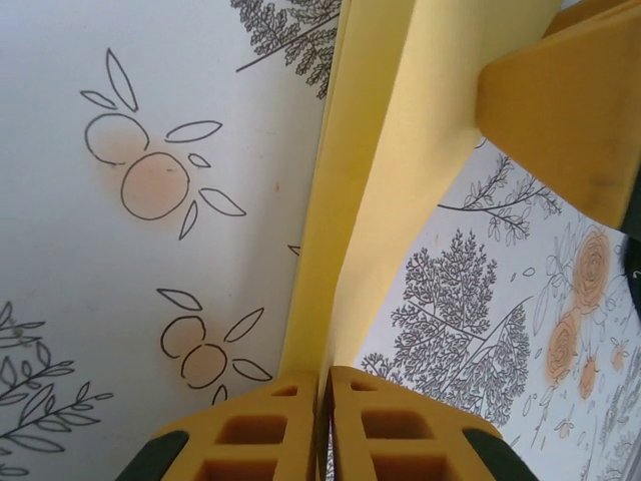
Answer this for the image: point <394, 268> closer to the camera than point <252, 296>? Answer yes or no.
no
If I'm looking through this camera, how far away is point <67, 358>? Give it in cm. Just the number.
6.6
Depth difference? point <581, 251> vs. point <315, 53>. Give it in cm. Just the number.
8.9
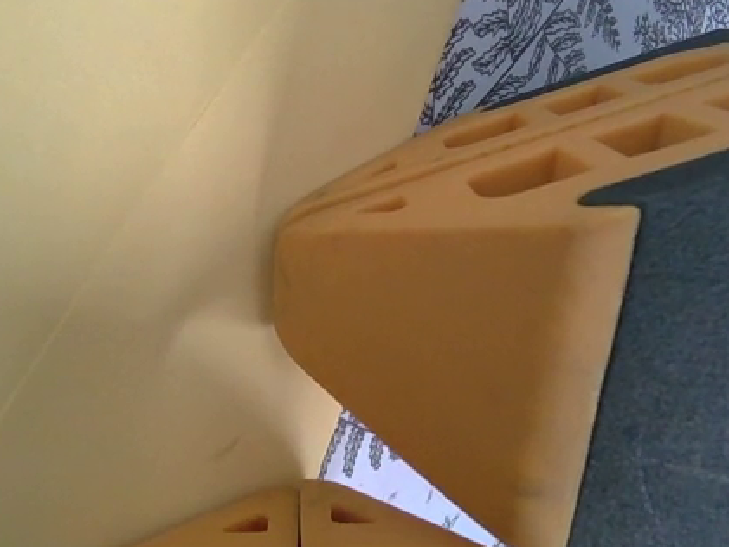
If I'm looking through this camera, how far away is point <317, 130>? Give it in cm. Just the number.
8.5
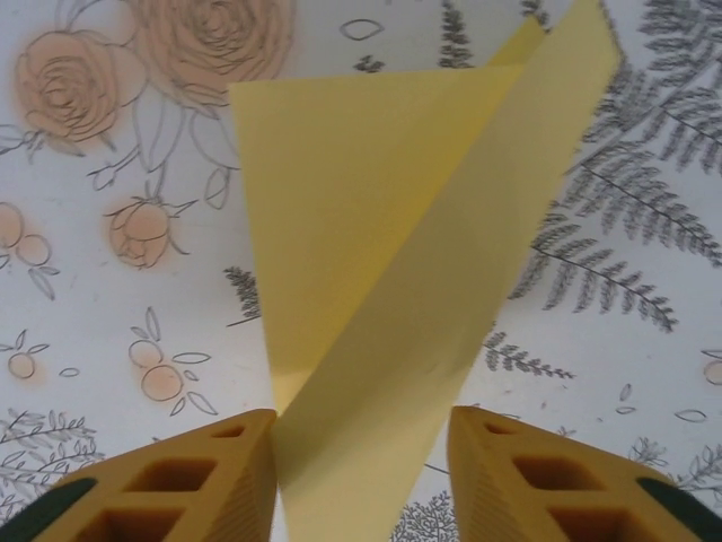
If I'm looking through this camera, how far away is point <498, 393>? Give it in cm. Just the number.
12.5
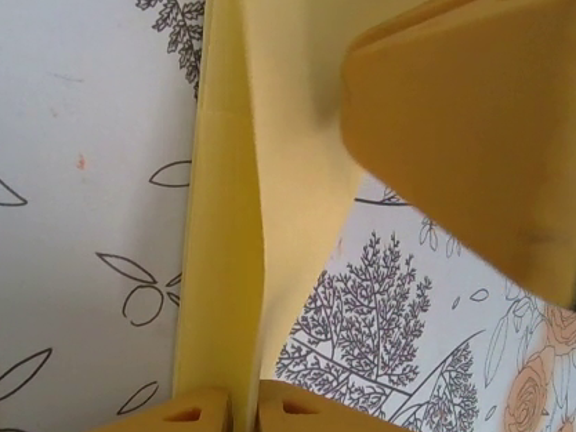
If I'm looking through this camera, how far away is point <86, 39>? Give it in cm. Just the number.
7.2
